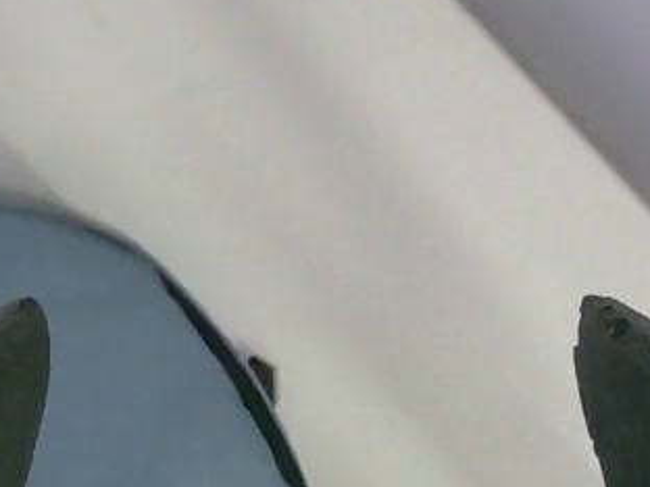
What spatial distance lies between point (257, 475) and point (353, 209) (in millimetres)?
208

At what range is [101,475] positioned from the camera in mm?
354

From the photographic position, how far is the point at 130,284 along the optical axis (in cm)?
38.0

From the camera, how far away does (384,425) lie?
498mm

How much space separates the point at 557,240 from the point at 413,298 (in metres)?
0.119

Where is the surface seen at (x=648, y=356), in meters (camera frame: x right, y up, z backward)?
(0.042, -0.015, -0.117)

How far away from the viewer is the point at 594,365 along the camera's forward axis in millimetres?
140

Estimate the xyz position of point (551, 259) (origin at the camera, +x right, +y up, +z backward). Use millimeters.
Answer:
(146, -10, -580)

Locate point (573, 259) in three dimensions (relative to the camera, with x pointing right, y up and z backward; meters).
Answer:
(0.163, -0.010, -0.586)

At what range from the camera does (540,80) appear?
0.634 meters

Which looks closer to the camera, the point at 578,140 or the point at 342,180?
the point at 342,180

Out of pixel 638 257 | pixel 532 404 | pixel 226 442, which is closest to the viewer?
pixel 226 442

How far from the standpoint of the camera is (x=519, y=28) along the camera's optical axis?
0.640 meters

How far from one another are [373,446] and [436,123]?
0.701 ft

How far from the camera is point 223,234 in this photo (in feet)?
1.643

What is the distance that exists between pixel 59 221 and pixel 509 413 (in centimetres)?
28.7

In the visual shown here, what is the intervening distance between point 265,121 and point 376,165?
0.074m

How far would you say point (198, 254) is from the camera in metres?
0.491

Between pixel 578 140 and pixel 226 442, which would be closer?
pixel 226 442

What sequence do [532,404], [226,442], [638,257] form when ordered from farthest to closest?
[638,257] → [532,404] → [226,442]

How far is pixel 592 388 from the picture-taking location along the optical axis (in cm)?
14.1

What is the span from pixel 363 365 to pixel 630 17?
0.302 meters
